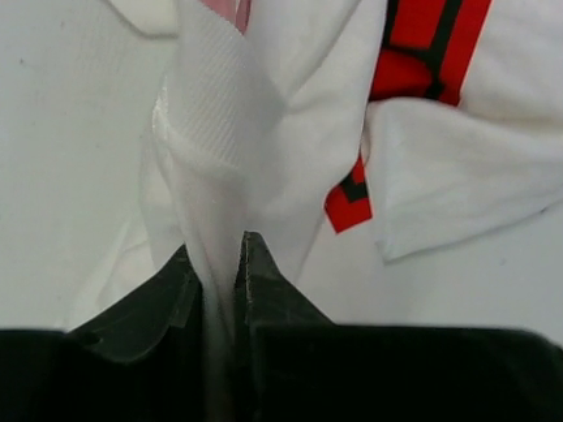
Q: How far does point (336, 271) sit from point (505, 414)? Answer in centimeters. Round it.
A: 24 cm or so.
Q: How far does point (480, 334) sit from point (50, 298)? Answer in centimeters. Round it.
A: 30 cm or so.
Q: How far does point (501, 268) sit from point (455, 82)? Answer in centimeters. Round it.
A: 9 cm or so.
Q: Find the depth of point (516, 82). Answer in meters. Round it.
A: That's 0.24 m.
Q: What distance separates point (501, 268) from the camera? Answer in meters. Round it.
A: 0.26 m, roughly.
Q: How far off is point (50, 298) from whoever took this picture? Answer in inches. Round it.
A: About 12 in.
